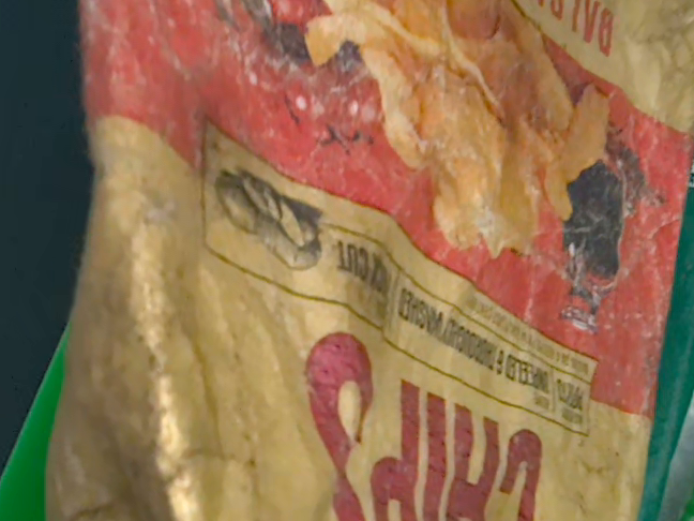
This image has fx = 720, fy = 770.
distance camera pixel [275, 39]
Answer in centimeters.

12.3

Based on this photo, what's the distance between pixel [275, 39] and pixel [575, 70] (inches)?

3.8

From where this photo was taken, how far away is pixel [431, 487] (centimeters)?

13.2

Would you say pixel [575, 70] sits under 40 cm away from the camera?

Yes.

